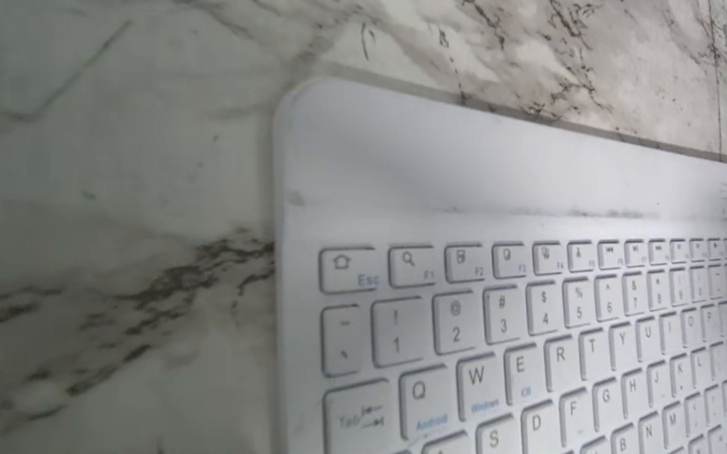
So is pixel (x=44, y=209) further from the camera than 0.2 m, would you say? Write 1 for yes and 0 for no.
0
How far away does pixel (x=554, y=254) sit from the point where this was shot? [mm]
Roughly 142 mm.
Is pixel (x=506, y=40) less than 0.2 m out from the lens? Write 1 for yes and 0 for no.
1
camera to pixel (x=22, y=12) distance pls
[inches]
Roughly 3.8 in.
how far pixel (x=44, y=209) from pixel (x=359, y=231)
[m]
Roughly 0.054 m.
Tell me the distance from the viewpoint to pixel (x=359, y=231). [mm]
Roughly 116 mm.
